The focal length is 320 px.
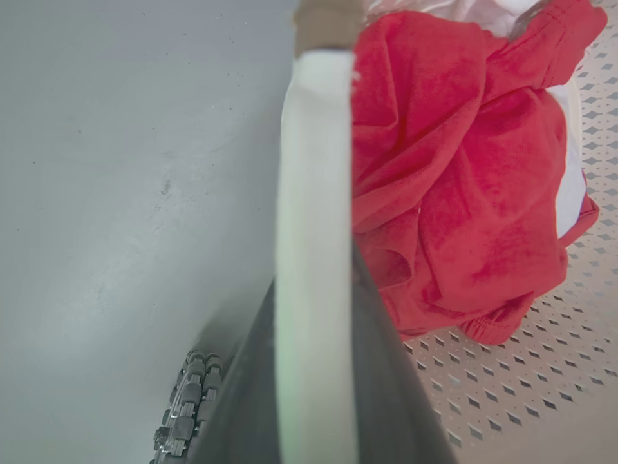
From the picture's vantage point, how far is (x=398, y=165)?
0.575ft

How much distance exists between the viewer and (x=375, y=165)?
17.9 cm

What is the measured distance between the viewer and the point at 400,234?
0.592 feet

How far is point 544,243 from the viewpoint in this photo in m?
0.192

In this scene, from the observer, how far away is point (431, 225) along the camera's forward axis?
0.188 meters

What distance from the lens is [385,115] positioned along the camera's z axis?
0.596 ft

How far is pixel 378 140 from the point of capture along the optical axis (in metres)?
0.181

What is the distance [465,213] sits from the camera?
0.612 feet

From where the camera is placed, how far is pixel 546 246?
192mm
